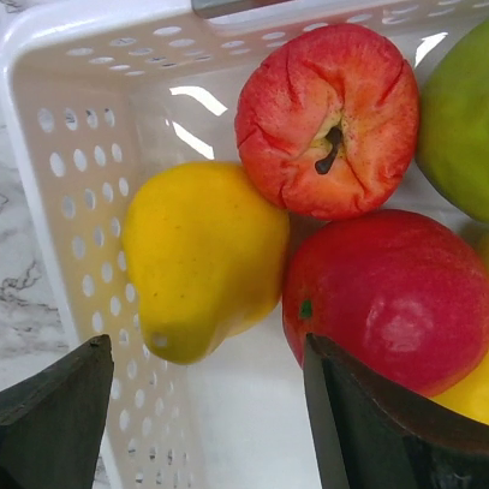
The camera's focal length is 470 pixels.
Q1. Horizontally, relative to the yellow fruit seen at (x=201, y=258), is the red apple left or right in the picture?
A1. right

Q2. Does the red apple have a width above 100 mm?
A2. no

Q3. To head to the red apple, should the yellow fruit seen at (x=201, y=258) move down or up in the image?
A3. up

